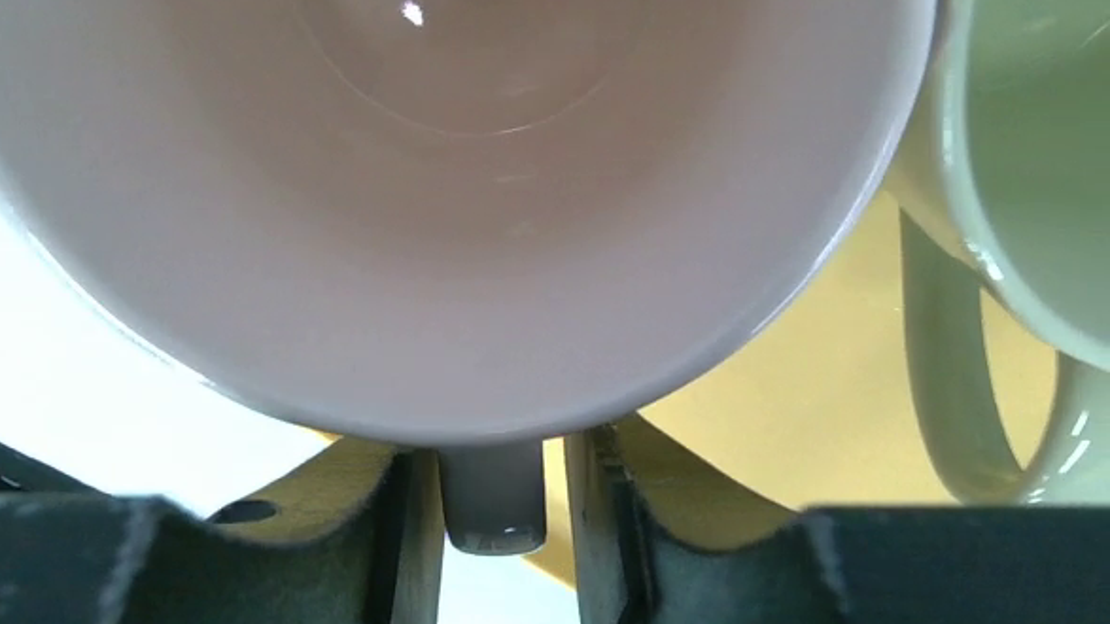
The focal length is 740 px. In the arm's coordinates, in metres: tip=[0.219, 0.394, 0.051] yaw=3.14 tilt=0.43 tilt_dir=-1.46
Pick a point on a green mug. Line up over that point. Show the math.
Green mug: pixel (1023, 101)
Spot straight below the gripper: (507, 371)
Error right in the image ≈ 0.096 m
Error up in the image ≈ 0.051 m
Image right, in the arm's axes = (cos(yaw), sin(yaw)) = (cos(3.14), sin(3.14)) = (-1.000, 0.002)
Image up, in the arm's axes = (-sin(yaw), cos(yaw)) = (-0.002, -1.000)
Move = error right * image right + error up * image up = 0.096 * (-1.000, 0.002) + 0.051 * (-0.002, -1.000) = (-0.096, -0.051) m
Target = tip + move = (0.219, 0.394) + (-0.096, -0.051) = (0.123, 0.343) m
Length of the move = sqrt((-0.096)^2 + (-0.051)^2) = 0.109 m
Lined up already (within 0.02 m)? 0.109 >= 0.02, so no
